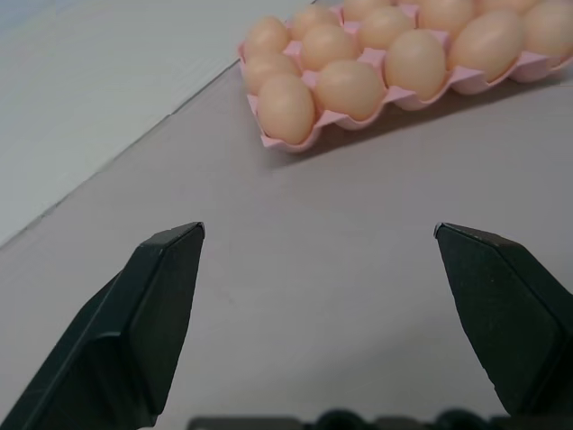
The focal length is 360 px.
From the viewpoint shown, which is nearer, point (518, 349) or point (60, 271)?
point (518, 349)

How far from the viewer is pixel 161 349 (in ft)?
0.231

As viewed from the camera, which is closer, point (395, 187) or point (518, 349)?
point (518, 349)

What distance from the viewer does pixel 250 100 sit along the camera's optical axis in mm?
251

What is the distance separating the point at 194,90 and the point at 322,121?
0.152 meters

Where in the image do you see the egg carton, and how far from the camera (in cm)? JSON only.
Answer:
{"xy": [283, 145], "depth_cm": 23.2}

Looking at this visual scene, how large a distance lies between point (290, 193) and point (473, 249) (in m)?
0.155

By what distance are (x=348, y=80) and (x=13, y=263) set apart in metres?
0.256

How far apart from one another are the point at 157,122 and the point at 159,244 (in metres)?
0.257

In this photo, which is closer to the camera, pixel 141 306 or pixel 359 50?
pixel 141 306

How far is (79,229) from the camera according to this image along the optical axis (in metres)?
0.247

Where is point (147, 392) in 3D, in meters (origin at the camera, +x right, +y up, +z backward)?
(-0.026, -0.033, -0.066)

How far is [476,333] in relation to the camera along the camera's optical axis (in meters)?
0.084

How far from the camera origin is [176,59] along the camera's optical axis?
358 millimetres

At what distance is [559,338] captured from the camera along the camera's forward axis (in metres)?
0.060

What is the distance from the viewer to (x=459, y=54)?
223mm

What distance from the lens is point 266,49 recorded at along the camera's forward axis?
0.894ft

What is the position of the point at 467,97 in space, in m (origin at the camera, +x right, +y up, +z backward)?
(0.131, 0.085, -0.255)
